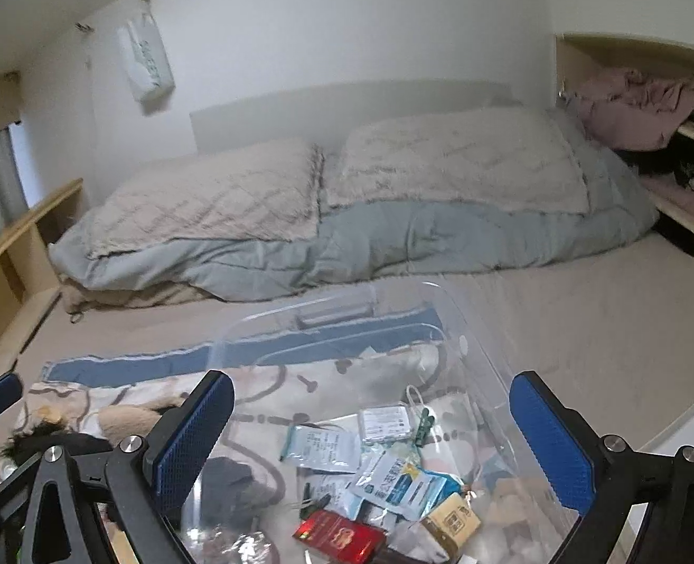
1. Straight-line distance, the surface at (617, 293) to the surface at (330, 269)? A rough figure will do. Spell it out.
Six hundred forty-eight millimetres.
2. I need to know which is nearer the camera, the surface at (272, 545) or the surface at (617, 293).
The surface at (272, 545).
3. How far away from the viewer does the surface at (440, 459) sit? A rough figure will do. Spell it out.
Three hundred sixty-two millimetres.
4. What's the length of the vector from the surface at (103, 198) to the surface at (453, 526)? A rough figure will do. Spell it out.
One thousand four hundred fifty-six millimetres.
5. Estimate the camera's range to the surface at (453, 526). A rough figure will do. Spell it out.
Two hundred fifty-one millimetres.
